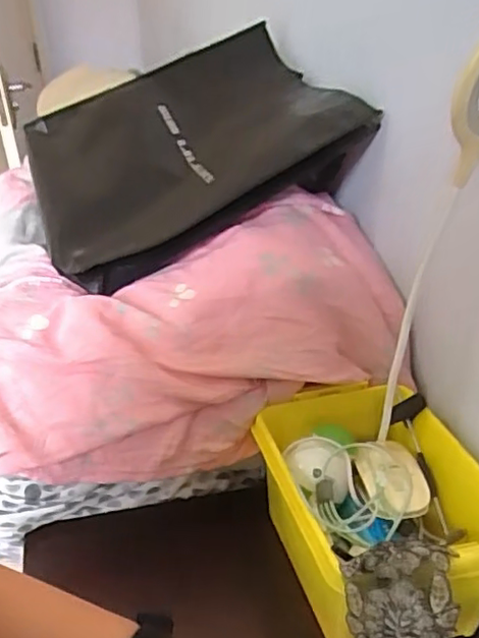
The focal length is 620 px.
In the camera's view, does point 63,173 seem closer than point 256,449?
No

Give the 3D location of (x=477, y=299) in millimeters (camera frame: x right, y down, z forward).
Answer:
(253, -14, 734)

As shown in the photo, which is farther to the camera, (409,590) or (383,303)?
(383,303)

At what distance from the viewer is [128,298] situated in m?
0.775

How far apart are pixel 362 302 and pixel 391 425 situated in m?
0.153

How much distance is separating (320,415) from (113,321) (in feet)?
0.915

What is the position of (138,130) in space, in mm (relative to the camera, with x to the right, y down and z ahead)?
(-157, -273, 1000)

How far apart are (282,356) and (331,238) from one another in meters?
0.207

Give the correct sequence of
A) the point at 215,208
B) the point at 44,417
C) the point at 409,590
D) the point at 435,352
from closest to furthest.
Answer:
the point at 409,590 → the point at 44,417 → the point at 435,352 → the point at 215,208

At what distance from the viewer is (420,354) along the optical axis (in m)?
0.770

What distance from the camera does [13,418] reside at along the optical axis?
678mm

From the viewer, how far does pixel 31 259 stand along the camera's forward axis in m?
0.891

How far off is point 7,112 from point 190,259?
5.723 ft

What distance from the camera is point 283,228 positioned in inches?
34.02

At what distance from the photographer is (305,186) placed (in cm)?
98.3

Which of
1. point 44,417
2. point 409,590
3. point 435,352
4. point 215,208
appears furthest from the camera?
point 215,208

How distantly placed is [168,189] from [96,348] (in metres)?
0.318

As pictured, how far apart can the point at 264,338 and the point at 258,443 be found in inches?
4.83

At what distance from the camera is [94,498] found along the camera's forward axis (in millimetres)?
775

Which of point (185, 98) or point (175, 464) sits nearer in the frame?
point (175, 464)

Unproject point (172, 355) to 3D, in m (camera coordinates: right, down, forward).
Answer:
(-0.078, 0.044, 0.727)

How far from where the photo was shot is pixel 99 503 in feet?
2.596

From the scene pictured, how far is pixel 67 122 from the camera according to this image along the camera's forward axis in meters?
1.044
